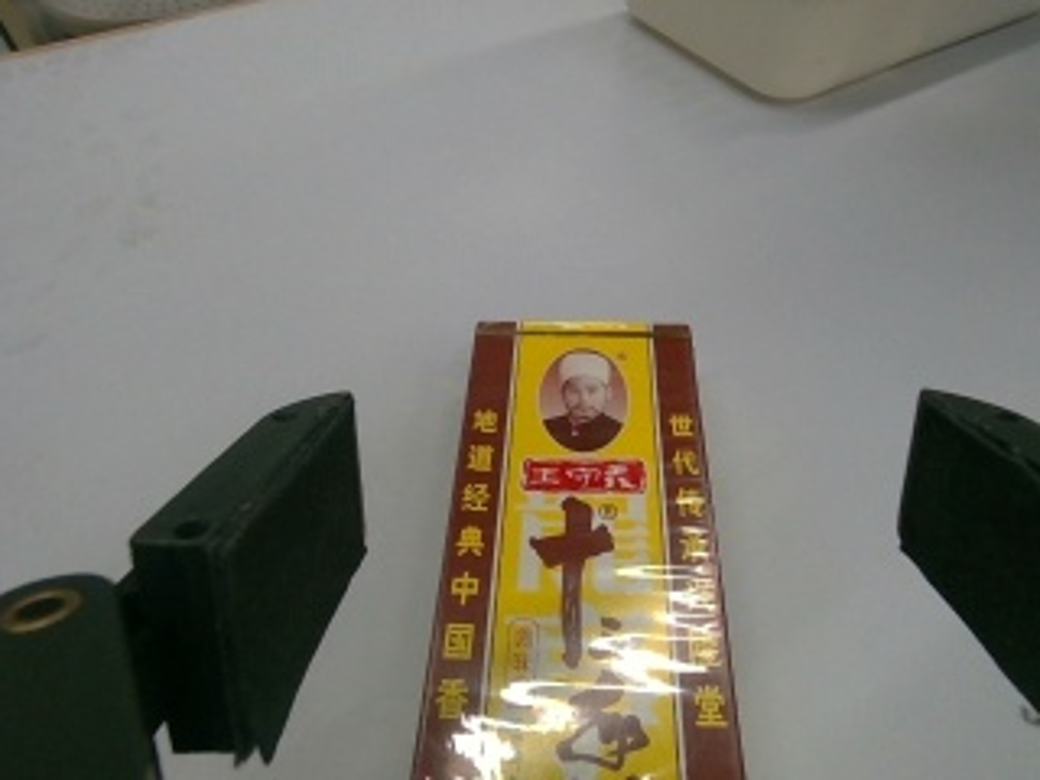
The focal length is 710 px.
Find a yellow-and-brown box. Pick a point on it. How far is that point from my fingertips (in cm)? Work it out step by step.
Where the fingertips would meet: at (616, 437), depth ≈ 11.4 cm
Yellow-and-brown box: at (583, 674), depth ≈ 13.3 cm
Forward = object depth - fingertip depth = 13.3 - 11.4 = 1.9 cm
Right of the fingertips ≈ -0.5 cm
Down from the fingertips ≈ 4.6 cm
Distance = sqrt(forward^2 + right^2 + down^2) = sqrt(1.9^2 + (-0.5)^2 + 4.6^2) = 5.0 cm
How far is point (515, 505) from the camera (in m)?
0.16
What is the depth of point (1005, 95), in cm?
31.8
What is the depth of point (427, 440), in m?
0.20
